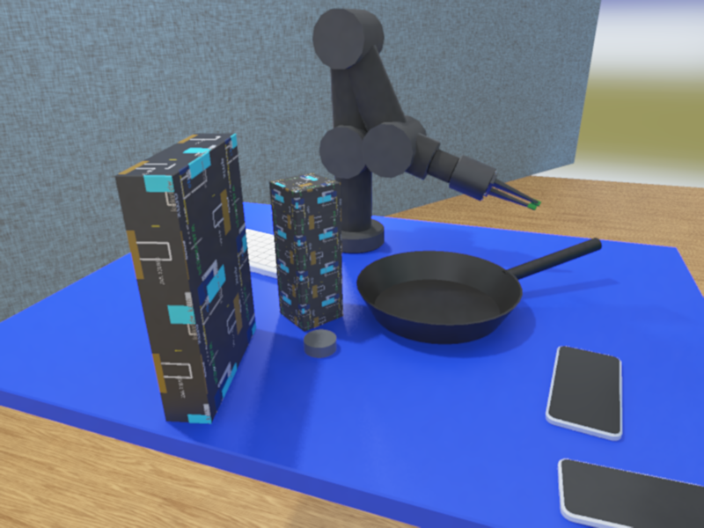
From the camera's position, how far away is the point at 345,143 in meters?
0.895

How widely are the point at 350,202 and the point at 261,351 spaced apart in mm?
373

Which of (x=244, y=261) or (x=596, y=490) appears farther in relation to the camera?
(x=244, y=261)

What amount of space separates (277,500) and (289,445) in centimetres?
121.2

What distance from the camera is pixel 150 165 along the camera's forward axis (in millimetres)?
482

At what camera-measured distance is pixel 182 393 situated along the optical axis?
0.545 m

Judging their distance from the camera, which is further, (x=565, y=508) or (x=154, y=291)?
(x=154, y=291)

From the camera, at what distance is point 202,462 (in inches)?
21.36

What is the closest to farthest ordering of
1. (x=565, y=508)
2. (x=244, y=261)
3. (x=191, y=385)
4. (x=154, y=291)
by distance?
(x=565, y=508)
(x=154, y=291)
(x=191, y=385)
(x=244, y=261)

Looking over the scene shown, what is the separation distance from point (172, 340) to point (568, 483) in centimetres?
39.9

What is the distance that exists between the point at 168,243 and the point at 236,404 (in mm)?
216

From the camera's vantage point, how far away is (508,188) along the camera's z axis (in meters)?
0.838

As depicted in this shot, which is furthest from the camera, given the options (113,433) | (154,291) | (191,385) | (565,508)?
(113,433)

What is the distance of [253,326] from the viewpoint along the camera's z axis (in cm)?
71.7

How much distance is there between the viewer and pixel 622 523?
432 millimetres

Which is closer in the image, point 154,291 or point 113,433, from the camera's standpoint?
point 154,291

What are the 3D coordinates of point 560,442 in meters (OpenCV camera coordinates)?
(0.213, 0.182, 0.528)

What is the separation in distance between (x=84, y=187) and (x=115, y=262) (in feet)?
6.372

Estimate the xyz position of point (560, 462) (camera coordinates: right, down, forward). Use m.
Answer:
(0.199, 0.189, 0.494)

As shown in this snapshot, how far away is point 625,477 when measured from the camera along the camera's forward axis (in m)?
0.476

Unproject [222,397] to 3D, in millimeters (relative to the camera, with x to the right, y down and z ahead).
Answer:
(-149, 153, 592)

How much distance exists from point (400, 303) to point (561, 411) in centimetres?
29.4

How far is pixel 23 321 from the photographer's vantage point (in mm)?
762
